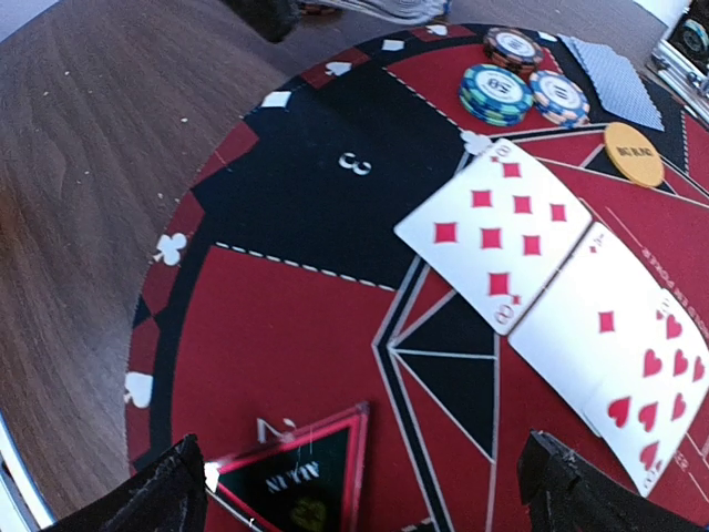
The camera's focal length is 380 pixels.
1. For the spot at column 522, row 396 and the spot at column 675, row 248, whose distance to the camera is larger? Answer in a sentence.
Checking the spot at column 522, row 396 against the spot at column 675, row 248, the farther from the camera turns out to be the spot at column 675, row 248.
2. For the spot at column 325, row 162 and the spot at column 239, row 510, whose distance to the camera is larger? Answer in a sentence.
Checking the spot at column 325, row 162 against the spot at column 239, row 510, the farther from the camera turns out to be the spot at column 325, row 162.
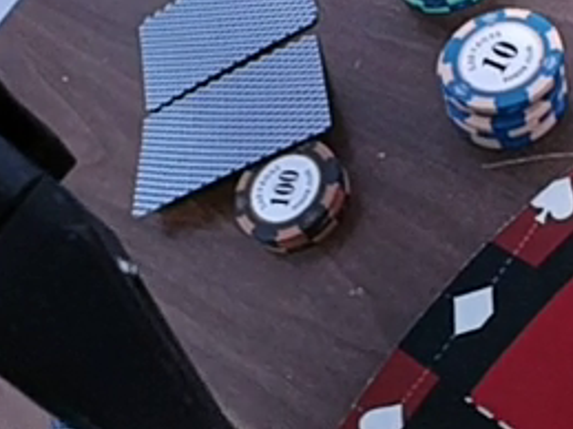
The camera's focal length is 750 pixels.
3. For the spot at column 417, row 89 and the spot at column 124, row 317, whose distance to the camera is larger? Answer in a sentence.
Checking the spot at column 417, row 89 against the spot at column 124, row 317, the farther from the camera turns out to be the spot at column 417, row 89.
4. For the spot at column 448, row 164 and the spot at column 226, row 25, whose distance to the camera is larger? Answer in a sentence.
Checking the spot at column 448, row 164 against the spot at column 226, row 25, the farther from the camera turns out to be the spot at column 226, row 25.
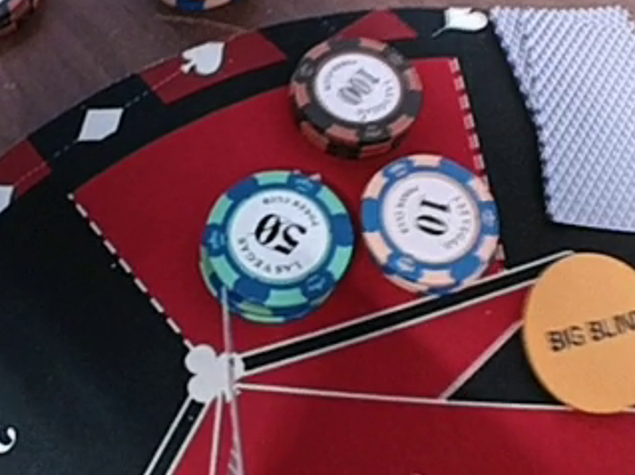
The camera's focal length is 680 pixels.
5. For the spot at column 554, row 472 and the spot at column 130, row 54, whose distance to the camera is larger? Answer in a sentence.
Checking the spot at column 554, row 472 against the spot at column 130, row 54, the farther from the camera turns out to be the spot at column 130, row 54.
